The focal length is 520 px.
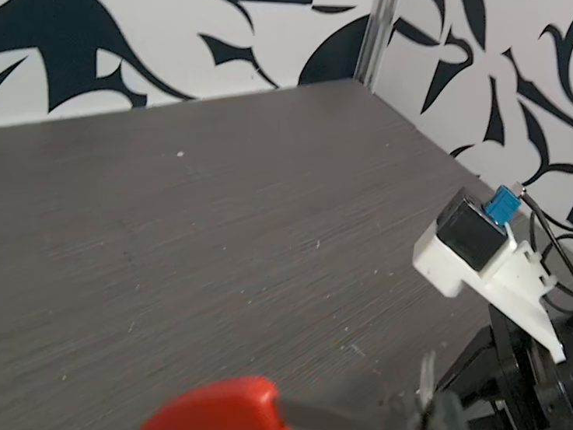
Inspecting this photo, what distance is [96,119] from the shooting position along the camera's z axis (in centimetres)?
73.4

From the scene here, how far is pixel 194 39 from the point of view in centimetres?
78.4

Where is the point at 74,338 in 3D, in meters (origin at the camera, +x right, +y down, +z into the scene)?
(-0.160, 0.087, 0.499)

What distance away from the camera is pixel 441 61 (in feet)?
2.863

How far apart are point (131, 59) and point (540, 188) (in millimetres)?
632

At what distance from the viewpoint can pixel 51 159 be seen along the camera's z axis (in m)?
0.664

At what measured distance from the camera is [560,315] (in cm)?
27.9

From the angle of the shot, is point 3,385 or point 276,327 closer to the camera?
point 3,385

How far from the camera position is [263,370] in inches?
19.49

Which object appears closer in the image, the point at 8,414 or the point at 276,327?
the point at 8,414

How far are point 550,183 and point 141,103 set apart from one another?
0.626m

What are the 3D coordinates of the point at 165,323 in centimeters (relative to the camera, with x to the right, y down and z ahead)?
(-9.6, 8.4, 51.9)

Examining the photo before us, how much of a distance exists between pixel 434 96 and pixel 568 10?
0.288m

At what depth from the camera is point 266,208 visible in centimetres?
65.7

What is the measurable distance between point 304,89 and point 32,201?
454 millimetres

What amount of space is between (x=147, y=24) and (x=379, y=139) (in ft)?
1.201

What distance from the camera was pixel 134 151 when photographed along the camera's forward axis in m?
0.699

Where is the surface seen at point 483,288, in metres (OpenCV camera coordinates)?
(0.104, 0.036, 0.264)

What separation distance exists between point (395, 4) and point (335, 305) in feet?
1.962

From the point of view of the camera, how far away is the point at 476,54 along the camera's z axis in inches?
31.90
